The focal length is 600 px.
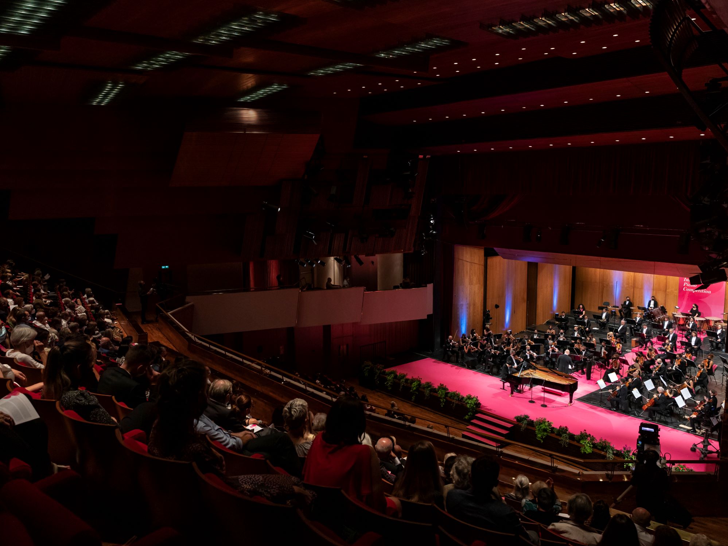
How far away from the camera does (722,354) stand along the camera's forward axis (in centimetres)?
1468

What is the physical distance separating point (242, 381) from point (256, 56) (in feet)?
17.4

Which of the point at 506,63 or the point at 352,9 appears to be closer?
the point at 352,9

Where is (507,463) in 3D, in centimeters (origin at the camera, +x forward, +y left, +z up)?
(827, -195, -260)

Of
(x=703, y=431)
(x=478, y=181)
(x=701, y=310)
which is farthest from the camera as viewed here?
(x=701, y=310)

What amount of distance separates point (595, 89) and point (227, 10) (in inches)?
242

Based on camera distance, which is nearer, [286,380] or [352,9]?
[352,9]

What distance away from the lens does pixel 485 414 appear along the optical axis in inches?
486

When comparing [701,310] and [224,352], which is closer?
[224,352]

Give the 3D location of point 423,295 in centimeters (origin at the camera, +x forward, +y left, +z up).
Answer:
(1702, -166, -62)

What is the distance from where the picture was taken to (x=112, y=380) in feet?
10.7

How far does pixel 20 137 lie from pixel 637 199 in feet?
39.1

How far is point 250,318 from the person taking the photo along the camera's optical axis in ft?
46.9

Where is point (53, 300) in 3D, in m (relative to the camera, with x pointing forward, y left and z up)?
(8.99, 4.79, -0.43)

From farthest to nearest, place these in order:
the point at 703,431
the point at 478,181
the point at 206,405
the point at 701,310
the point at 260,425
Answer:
the point at 701,310 → the point at 478,181 → the point at 703,431 → the point at 260,425 → the point at 206,405

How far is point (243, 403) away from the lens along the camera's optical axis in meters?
4.13

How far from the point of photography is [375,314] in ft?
53.5

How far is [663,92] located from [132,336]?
982 centimetres

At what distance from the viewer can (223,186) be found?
12635 millimetres

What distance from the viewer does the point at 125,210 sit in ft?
38.1

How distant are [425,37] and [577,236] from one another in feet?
27.8

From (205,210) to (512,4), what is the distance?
8.91 meters

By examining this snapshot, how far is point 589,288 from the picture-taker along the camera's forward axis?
2100 cm
